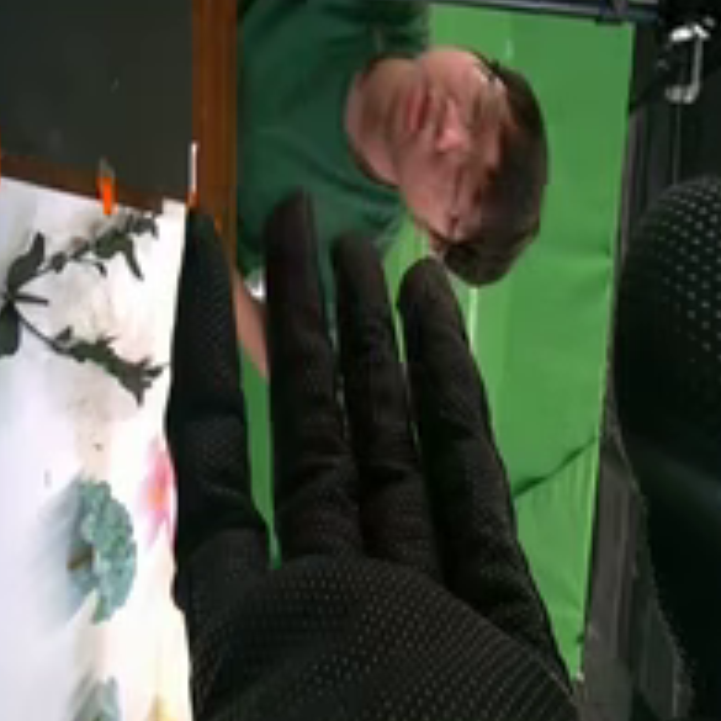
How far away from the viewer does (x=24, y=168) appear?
0.622 feet

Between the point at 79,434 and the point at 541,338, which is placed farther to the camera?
the point at 541,338

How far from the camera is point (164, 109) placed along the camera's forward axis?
0.313 metres

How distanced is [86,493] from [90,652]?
5.6 centimetres

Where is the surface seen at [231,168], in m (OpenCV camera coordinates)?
(-0.145, -0.121, 0.467)

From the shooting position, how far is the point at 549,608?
1409mm

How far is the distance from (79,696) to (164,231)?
0.599 feet

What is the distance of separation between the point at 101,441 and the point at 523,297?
125.6 centimetres

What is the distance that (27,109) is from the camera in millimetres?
190

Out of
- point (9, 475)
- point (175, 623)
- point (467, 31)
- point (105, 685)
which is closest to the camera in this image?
point (9, 475)

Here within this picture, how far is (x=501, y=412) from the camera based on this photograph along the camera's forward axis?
133.1cm

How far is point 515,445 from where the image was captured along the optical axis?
4.394 ft

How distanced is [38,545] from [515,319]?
1.287 m

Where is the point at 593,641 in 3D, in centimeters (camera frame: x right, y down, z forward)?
(145.7, 99.0, 257.6)

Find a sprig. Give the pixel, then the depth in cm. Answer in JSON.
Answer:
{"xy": [5, 330], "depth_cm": 18.2}

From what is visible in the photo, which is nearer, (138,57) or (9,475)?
(9,475)

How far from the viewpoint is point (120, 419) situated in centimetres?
27.0

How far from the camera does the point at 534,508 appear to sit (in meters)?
1.376
